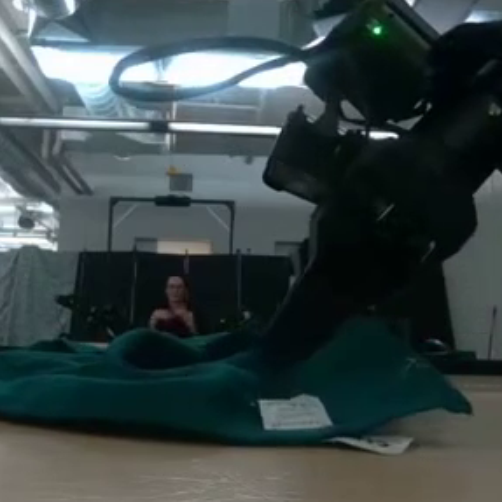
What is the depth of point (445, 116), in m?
0.34
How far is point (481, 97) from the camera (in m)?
0.34
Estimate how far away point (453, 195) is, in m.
0.25
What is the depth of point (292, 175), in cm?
35.0
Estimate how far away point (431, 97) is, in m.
0.38
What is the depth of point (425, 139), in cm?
33.3
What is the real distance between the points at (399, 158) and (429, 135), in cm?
9.8
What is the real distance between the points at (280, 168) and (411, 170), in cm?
10.9
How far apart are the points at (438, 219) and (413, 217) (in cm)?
1.0
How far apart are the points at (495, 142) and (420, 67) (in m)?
0.06
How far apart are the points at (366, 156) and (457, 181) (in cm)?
10.4
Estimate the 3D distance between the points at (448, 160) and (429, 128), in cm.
2.5
